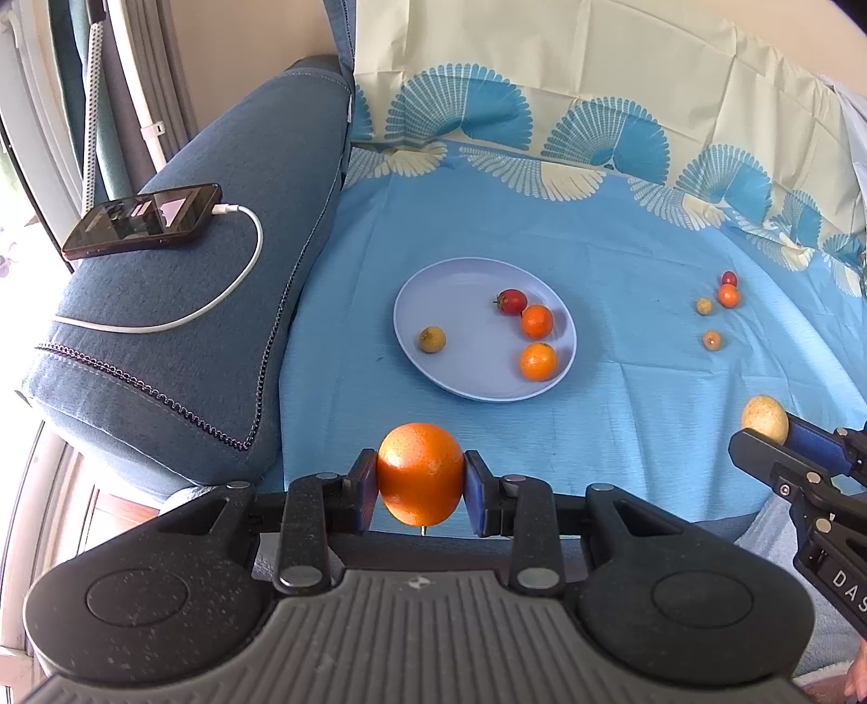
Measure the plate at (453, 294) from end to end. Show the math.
Real size ≈ 19.9 cm
Opposite edges: (394, 330), (575, 330)
Size in pixels = 575 - 394 = 181 px
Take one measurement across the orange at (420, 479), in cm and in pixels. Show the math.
Real size ≈ 3.7 cm
Opposite edges: (420, 423), (420, 526)
Size in pixels = 526 - 423 = 103 px
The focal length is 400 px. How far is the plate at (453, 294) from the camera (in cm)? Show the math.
Depth = focal length × real size / size in pixels = 400 × 19.9 / 181 = 44.0 cm
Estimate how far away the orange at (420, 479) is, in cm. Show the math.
Depth = focal length × real size / size in pixels = 400 × 3.7 / 103 = 14.4 cm
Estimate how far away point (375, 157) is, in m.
0.63
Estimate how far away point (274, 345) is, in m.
0.38
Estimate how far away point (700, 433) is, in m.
0.38
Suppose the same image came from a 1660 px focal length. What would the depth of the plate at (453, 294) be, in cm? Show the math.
Depth = focal length × real size / size in pixels = 1660 × 19.9 / 181 = 182.5 cm
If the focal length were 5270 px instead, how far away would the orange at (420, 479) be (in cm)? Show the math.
Depth = focal length × real size / size in pixels = 5270 × 3.7 / 103 = 189.3 cm
